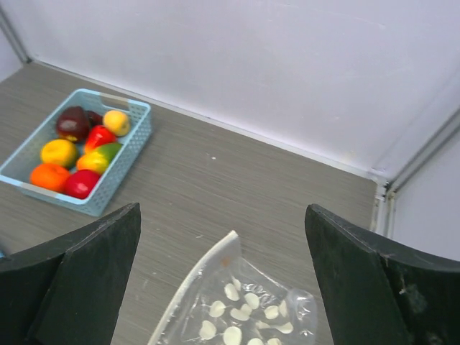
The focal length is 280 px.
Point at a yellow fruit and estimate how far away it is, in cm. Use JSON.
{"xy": [116, 120], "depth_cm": 69.3}
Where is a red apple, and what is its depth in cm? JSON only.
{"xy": [82, 181], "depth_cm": 56.6}
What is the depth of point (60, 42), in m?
0.827
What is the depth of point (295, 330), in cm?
44.3
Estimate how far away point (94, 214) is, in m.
0.588
